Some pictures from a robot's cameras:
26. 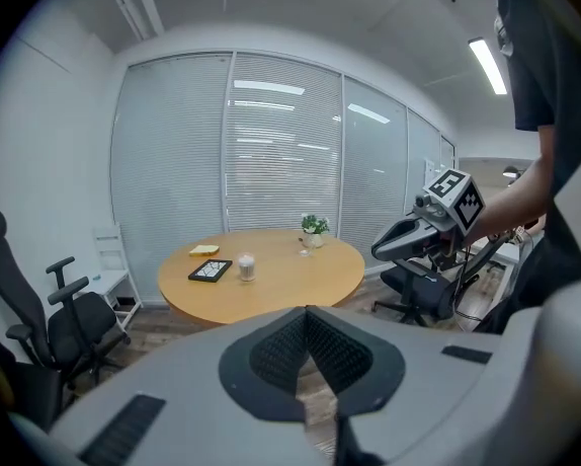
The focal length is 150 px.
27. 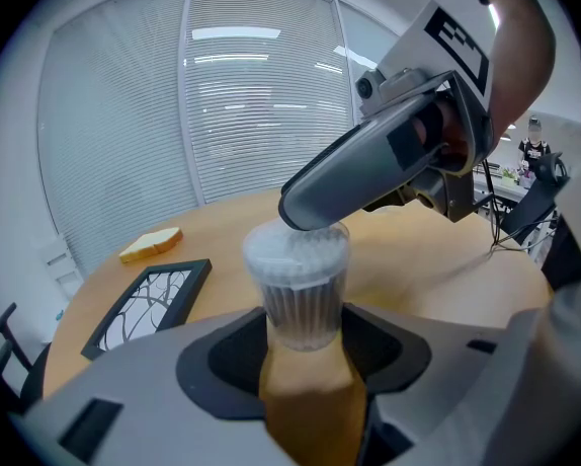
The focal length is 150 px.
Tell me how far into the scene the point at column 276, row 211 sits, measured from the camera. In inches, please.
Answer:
~15.8 inches
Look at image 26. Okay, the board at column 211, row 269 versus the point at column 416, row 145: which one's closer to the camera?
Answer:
The board at column 211, row 269
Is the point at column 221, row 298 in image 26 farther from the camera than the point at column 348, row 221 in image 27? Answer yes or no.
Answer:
Yes
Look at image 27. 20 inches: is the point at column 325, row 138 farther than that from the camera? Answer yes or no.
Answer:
Yes
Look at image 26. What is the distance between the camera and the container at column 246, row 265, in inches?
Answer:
~19.4 inches
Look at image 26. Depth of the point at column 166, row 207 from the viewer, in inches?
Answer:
~42.5 inches
